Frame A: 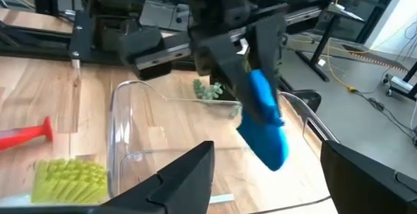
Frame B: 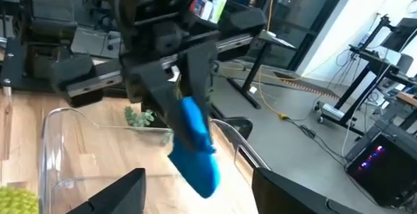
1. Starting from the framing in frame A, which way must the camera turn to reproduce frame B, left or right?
right
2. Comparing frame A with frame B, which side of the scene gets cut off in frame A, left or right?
right
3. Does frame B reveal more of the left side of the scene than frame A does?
no
